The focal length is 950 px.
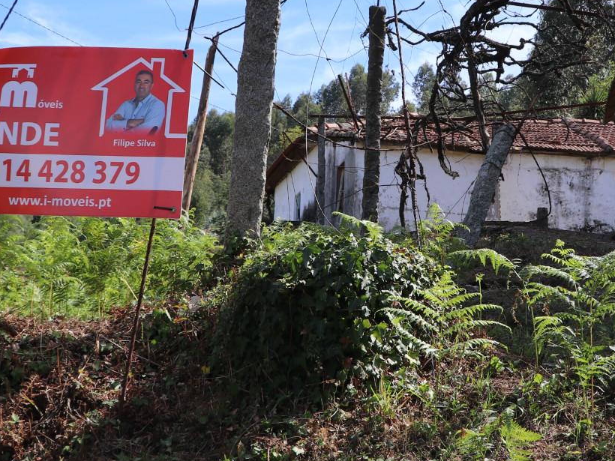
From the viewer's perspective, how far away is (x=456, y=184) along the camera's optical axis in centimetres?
2493

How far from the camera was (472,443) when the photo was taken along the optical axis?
514cm

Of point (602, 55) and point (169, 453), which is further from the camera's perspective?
point (602, 55)

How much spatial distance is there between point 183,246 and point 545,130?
66.2 ft

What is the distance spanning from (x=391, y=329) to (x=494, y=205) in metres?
18.9

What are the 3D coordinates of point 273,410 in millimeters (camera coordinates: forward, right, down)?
(5751, -190, 1054)

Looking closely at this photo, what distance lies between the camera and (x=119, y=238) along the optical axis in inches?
312

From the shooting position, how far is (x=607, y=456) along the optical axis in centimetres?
511

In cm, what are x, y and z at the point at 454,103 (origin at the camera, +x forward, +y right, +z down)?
(1203, 189, -162)

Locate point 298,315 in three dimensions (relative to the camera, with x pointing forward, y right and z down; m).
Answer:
(5.93, -0.04, 0.52)

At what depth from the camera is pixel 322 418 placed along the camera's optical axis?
18.5ft

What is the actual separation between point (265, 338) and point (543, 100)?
10.2 metres

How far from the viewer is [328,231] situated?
6344 mm

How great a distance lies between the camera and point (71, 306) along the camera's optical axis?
7065 millimetres

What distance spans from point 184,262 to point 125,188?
139 cm

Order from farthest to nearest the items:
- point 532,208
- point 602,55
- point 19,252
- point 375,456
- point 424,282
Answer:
point 532,208, point 602,55, point 19,252, point 424,282, point 375,456

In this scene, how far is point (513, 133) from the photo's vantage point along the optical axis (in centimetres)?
1000

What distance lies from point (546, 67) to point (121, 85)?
288 inches

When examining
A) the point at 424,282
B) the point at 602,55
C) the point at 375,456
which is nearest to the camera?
the point at 375,456

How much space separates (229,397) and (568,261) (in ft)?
7.93

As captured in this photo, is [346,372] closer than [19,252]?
Yes

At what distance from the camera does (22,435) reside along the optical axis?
233 inches
